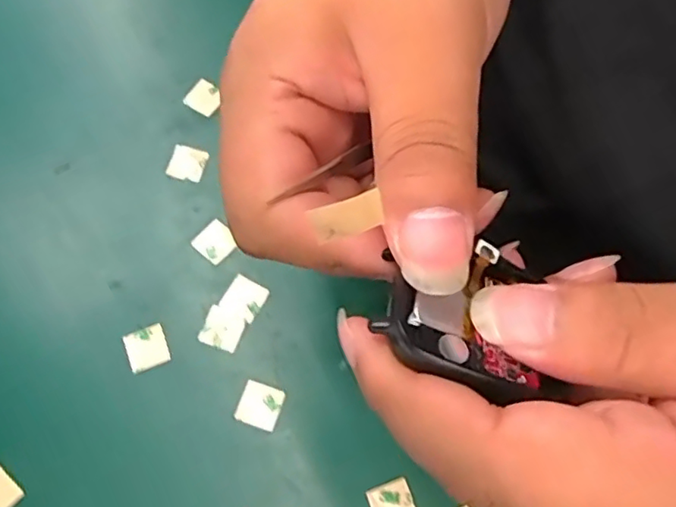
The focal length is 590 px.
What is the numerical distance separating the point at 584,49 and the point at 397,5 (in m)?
0.17

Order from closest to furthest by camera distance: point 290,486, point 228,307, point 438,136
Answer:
1. point 438,136
2. point 290,486
3. point 228,307

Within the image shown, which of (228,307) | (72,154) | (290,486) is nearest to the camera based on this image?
(290,486)

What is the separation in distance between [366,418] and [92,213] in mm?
147

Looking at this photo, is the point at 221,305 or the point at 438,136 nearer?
the point at 438,136

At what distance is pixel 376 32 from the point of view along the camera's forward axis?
14.1 cm

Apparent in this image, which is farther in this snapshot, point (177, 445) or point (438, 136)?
point (177, 445)

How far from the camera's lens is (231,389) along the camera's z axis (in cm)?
23.1

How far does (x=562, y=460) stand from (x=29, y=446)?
0.651ft

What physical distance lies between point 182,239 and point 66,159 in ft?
0.23

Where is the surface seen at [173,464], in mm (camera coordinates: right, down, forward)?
(-61, 79, 222)

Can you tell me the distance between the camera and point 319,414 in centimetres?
22.7

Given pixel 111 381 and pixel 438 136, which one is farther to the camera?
pixel 111 381

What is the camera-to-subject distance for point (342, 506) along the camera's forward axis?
21.4 cm

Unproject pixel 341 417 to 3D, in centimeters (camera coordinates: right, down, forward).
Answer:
(0.1, 6.3, 22.6)

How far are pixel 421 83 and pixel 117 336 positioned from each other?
0.17 metres

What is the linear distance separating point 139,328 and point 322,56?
0.14 m

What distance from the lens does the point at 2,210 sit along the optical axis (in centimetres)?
26.4

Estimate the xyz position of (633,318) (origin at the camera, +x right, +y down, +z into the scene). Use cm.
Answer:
(6.1, 1.3, 11.9)

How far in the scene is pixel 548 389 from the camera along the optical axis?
0.13m

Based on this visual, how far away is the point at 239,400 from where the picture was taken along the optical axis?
22.9cm

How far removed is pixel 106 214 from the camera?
0.26 meters

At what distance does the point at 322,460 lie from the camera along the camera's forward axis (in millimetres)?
219
